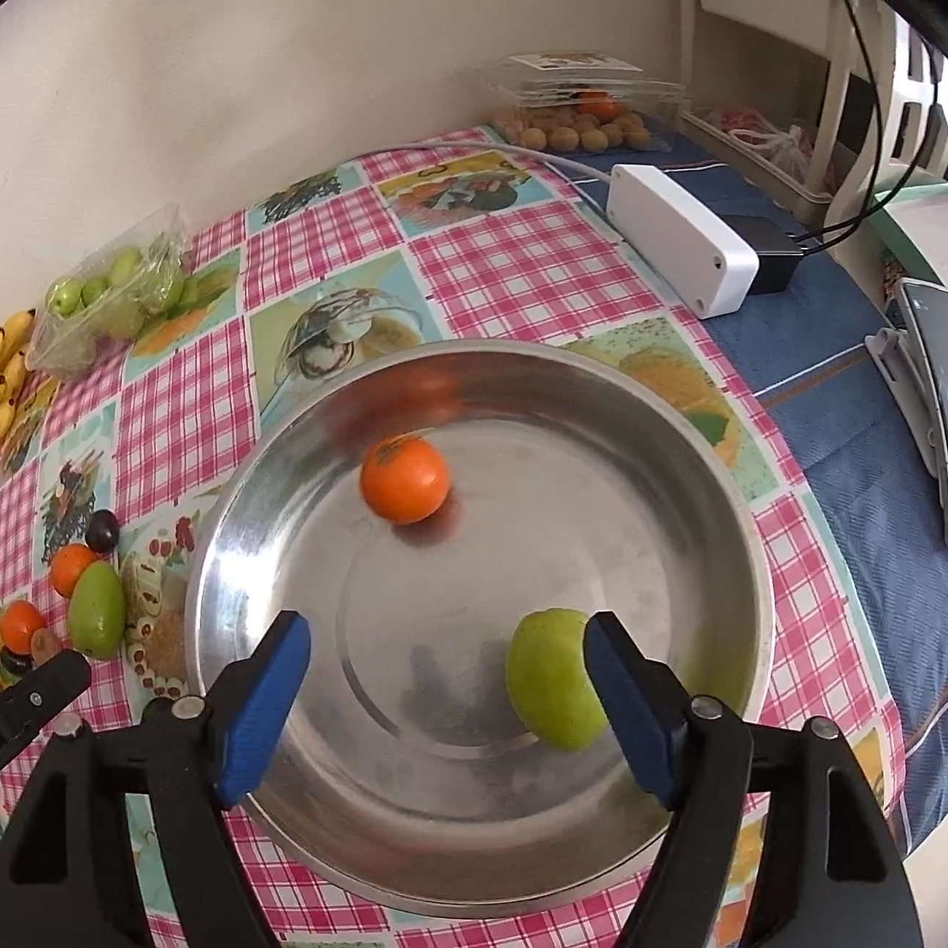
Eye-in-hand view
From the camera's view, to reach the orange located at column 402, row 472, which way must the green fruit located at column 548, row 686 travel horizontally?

Left

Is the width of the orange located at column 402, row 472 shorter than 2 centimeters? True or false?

False

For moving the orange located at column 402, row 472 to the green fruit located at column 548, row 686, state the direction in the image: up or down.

Down

